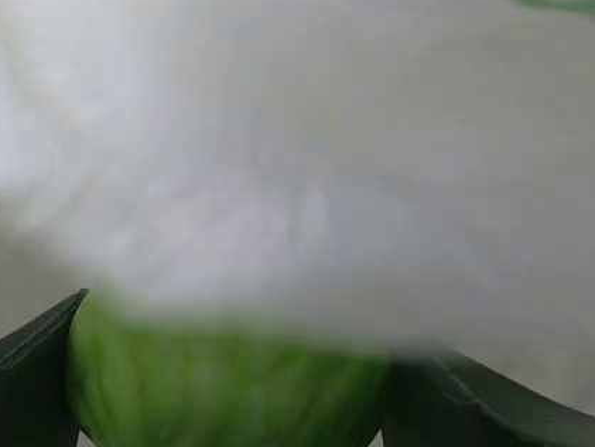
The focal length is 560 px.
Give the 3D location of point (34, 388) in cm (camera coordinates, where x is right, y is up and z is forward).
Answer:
(-4.9, -3.1, 9.9)

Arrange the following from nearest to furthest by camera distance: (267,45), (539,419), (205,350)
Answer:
(539,419), (205,350), (267,45)

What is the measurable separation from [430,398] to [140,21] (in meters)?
0.136

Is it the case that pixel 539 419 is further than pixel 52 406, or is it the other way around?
pixel 52 406

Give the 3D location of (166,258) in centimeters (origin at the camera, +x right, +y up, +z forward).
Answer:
(-4.4, -1.2, 18.3)

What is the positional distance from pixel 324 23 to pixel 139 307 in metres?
0.110

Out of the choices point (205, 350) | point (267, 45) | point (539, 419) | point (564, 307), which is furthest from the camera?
point (564, 307)

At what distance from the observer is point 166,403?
9.4 cm

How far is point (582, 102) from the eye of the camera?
0.600 feet

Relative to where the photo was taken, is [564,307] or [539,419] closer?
[539,419]

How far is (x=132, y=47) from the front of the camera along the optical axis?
0.169 meters

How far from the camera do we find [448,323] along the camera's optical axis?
0.644ft

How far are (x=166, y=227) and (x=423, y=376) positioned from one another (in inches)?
4.22

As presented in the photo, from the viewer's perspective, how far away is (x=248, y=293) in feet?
0.617

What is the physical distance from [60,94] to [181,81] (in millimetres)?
39

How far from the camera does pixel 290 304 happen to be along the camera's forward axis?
19.0cm

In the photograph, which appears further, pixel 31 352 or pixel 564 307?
pixel 564 307

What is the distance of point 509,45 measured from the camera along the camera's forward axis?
0.580 ft

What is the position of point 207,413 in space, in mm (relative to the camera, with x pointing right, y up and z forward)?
(-16, -33, 93)

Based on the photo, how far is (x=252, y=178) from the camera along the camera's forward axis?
7.09 inches

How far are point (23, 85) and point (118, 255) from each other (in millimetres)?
61

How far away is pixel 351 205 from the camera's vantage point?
18.4 centimetres

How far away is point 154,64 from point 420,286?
0.114 metres
